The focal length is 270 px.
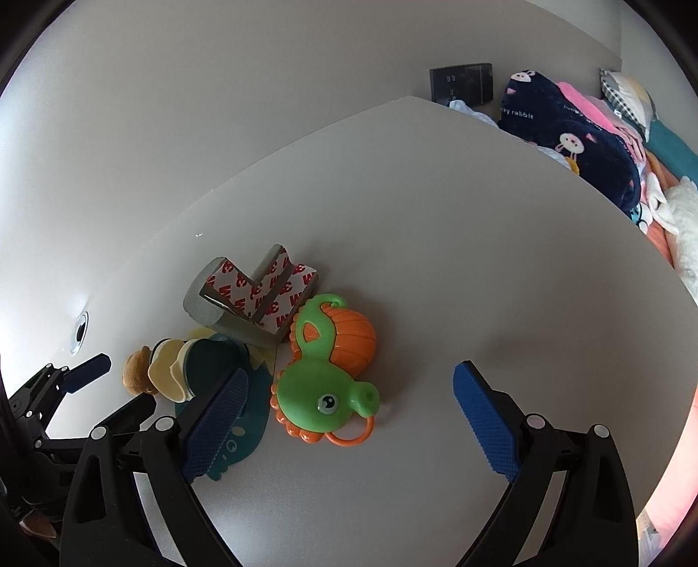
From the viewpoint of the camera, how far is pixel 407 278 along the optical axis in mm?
161

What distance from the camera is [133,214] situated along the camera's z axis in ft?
0.741

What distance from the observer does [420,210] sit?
0.187 metres

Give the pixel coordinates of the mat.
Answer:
[244,418]

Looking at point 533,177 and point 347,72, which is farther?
point 347,72

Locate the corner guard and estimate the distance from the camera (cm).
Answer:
[253,296], 14.2 cm

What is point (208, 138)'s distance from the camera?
0.227 meters

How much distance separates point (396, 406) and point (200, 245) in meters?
0.218

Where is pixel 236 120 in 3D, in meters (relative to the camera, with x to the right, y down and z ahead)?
(-0.123, -0.190, 0.229)

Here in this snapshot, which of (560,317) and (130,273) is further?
(130,273)

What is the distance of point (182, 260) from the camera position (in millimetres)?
219

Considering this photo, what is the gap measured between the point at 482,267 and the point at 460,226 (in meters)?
0.036

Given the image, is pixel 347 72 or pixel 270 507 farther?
pixel 347 72

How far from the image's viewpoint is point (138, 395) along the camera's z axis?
0.124 metres

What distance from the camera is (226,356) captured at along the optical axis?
5.48 inches

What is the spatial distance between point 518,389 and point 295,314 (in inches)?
5.12

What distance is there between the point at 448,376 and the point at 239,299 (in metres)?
0.116

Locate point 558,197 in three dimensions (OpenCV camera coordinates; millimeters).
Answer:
(181, -83, 168)

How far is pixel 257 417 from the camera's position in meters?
0.135
